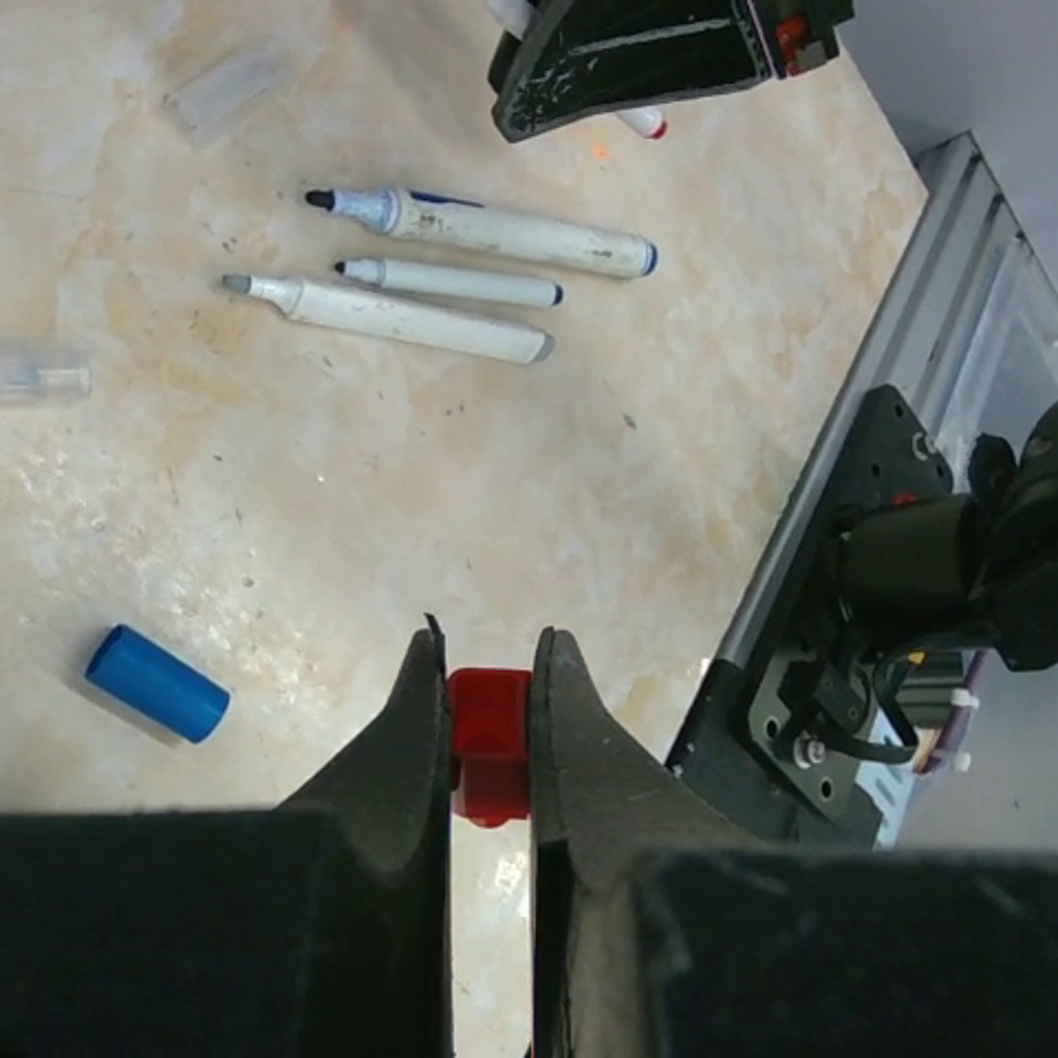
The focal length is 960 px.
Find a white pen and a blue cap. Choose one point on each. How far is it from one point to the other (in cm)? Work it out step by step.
White pen: at (353, 309), depth: about 27.2 cm
Blue cap: at (139, 673), depth: about 21.9 cm
Gap in the image plane: about 10.4 cm
Depth gap = 27.2 - 21.9 = 5.3 cm
Total distance = sqrt(gap in the image plane^2 + depth gap^2) = sqrt(10.4^2 + 5.3^2) = 11.7 cm
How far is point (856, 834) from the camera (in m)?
0.39
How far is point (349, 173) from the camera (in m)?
0.29
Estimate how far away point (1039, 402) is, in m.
0.56
